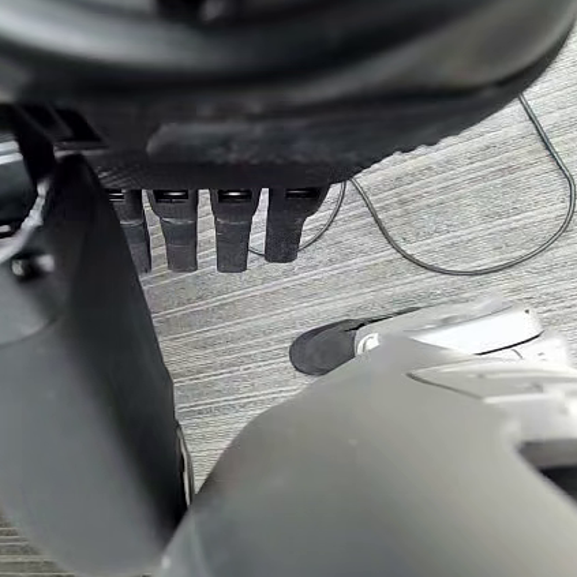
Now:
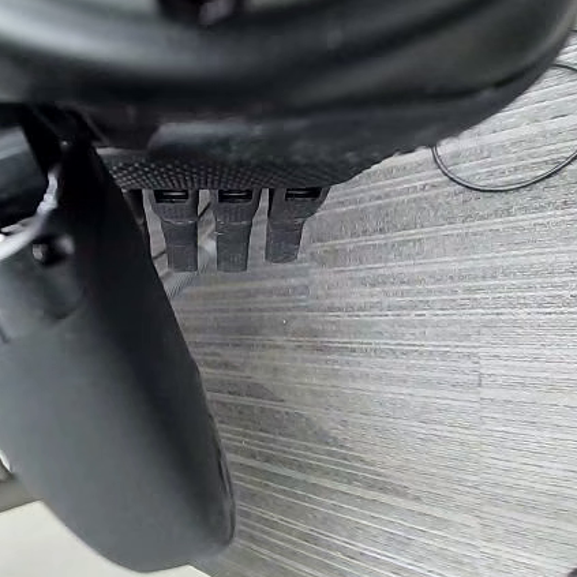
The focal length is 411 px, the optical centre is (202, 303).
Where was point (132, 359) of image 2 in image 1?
on the gripper
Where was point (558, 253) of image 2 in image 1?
[334, 301]
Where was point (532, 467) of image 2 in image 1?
hidden
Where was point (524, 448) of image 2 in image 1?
hidden
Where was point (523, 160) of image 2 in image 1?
hidden
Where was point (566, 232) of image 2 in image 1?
[336, 284]
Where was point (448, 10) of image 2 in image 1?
on the gripper
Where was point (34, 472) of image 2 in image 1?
on the gripper
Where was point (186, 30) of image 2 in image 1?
on the gripper
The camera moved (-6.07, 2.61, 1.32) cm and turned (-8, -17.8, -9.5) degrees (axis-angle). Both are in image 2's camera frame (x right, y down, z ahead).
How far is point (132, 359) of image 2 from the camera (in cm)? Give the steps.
Match in image 1: it moves with the camera, so can't triangulate
Depth ≈ 6.4 cm
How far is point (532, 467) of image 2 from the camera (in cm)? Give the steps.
Match in image 1: hidden, so can't triangulate
Depth ≈ 49.3 cm
